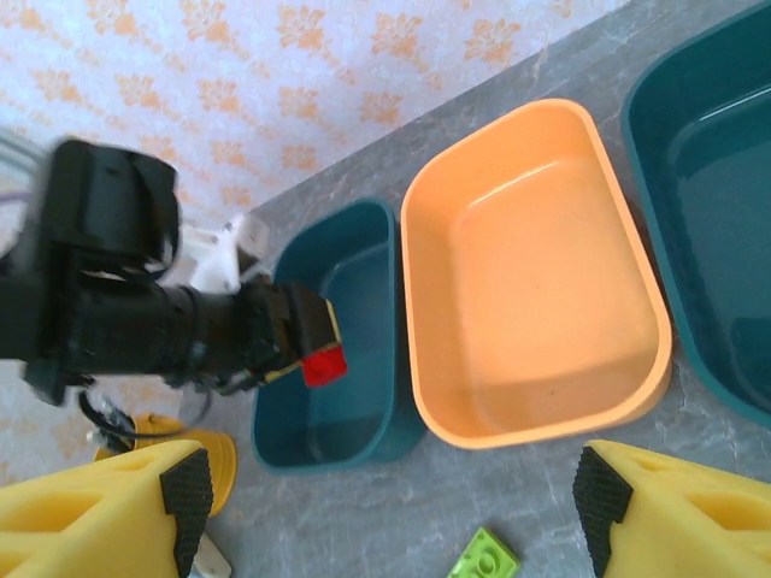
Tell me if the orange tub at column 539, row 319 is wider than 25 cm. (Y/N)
N

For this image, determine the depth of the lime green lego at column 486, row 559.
Around 30.7 cm.

